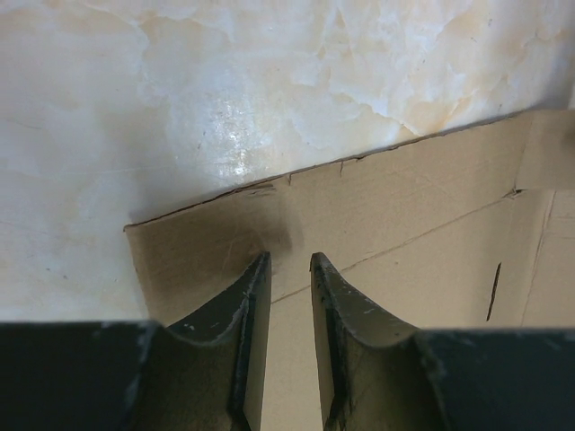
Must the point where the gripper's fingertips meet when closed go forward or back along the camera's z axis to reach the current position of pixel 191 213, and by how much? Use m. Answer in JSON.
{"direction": "back", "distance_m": 0.020}

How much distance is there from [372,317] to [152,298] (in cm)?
8.8

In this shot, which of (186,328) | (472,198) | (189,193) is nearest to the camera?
(186,328)

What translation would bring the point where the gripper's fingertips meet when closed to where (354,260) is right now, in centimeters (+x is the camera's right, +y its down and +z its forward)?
(3.2, 0.5, 3.6)

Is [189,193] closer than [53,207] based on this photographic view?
No

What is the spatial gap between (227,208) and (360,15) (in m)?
0.094

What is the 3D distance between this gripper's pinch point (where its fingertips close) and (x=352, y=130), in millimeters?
63

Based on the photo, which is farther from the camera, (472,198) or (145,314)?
(472,198)

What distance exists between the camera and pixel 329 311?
0.294 ft

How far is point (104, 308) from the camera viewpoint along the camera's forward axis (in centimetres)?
12.4

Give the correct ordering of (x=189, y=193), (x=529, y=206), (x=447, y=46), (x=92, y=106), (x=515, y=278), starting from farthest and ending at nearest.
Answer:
(x=515, y=278), (x=529, y=206), (x=447, y=46), (x=189, y=193), (x=92, y=106)

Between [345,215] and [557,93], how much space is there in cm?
19.3

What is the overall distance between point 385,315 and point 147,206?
85 millimetres

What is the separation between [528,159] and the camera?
24.2 centimetres

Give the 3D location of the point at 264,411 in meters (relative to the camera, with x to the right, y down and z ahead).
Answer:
(-0.015, 0.105, 0.187)

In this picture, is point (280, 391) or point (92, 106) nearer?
point (92, 106)

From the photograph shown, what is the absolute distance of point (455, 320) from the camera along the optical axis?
0.271 meters

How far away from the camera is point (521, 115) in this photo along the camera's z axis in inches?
8.85

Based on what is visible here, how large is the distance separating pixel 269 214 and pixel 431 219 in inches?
4.41

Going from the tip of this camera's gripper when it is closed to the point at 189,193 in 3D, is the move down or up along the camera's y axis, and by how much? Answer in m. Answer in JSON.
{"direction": "up", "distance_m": 0.027}

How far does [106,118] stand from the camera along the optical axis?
0.346ft

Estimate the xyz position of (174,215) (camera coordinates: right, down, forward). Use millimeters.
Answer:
(-42, 0, 126)

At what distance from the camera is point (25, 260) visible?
0.107m

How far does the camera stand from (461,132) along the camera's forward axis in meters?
0.197

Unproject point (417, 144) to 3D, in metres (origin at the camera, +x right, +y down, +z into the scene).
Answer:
(0.065, -0.037, 0.182)

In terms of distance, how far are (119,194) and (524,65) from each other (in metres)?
0.234

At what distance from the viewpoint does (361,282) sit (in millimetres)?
194
